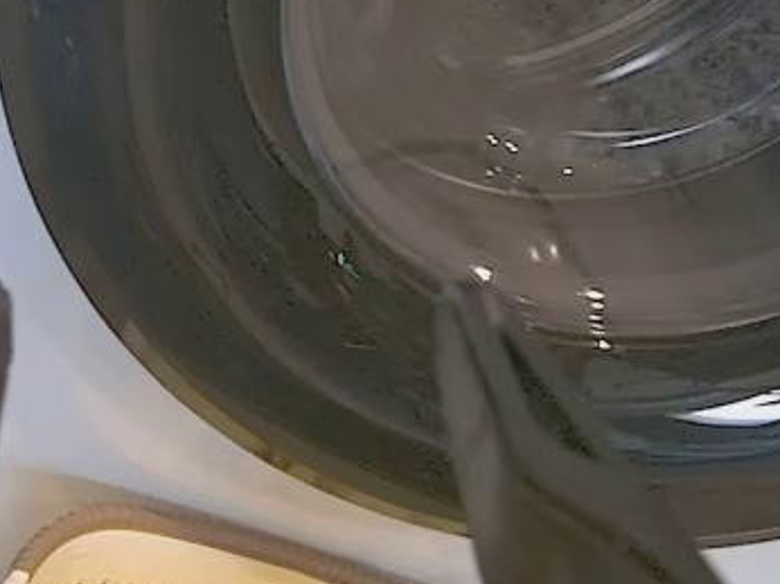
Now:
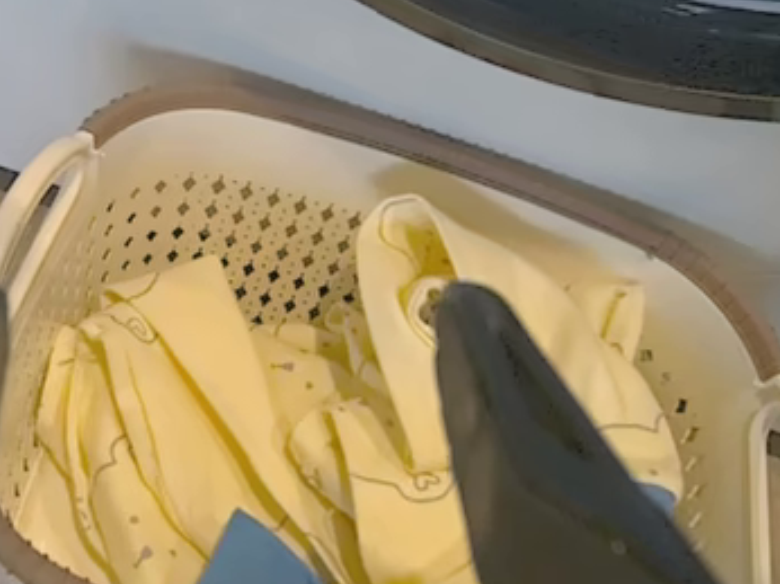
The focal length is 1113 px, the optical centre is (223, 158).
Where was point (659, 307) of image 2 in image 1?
out of view
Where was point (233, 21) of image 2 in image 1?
[137, 455]
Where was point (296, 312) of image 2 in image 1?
out of view
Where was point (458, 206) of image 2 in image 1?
out of view
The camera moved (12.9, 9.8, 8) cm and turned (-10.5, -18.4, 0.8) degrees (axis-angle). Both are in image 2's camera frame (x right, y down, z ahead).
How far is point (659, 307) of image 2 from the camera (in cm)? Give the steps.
In image 1: out of view, so can't triangulate
Estimated depth ≈ 45.5 cm
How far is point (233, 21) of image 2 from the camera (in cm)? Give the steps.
In image 1: (137, 455)
Lens distortion: small
Without the rotation = (137, 455) rotated by (10.5, 18.4, -0.8) degrees = (501, 247)
Parallax in x = 501 - 233 = 268 px
Pixels from centre = 501 - 223 = 278 px
Depth = (focal length · move right - pixels from centre · move ahead) / parallax = (1113 · 12.9 - 278 · 8) / 268 = (14357.7 - 2224) / 268 = 12133.7 / 268 = 45.3 cm
